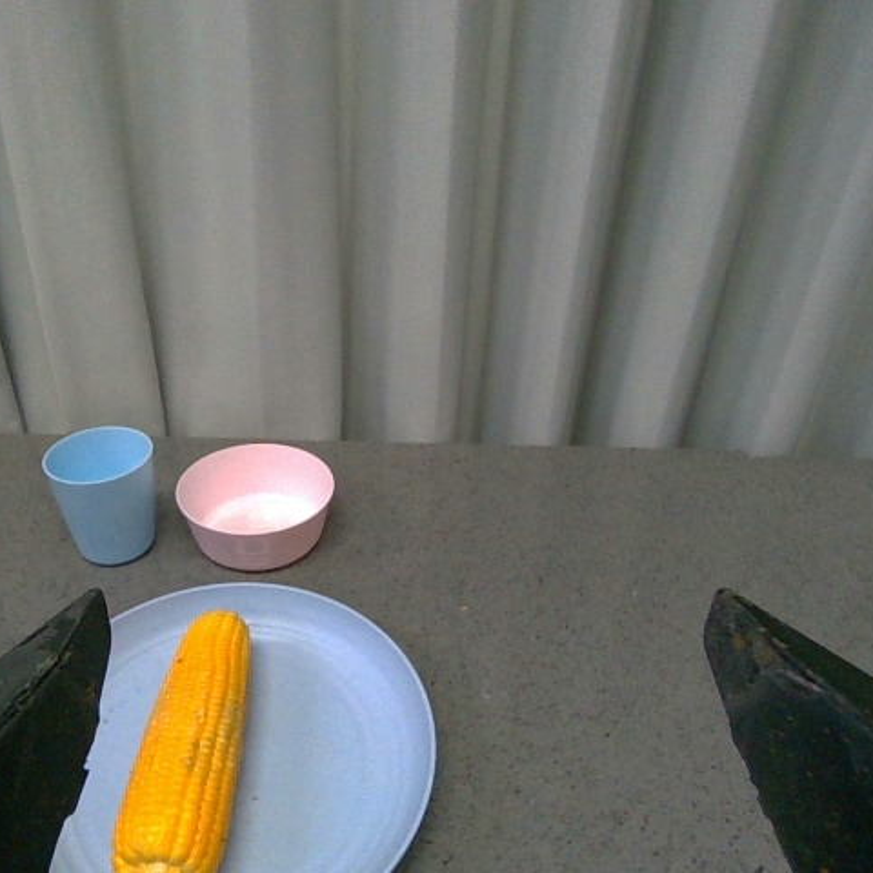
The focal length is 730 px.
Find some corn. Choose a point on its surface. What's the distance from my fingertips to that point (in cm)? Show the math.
Where the fingertips would meet: at (390, 607), depth ≈ 10.0 cm
Corn: at (190, 744), depth ≈ 34.8 cm
Forward = object depth - fingertip depth = 34.8 - 10.0 = 24.8 cm
Right of the fingertips ≈ -7.7 cm
Down from the fingertips ≈ 12.2 cm
Distance = sqrt(forward^2 + right^2 + down^2) = sqrt(24.8^2 + (-7.7)^2 + 12.2^2) = 28.7 cm
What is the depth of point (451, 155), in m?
0.568
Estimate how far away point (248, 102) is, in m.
0.538
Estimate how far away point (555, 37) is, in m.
0.541
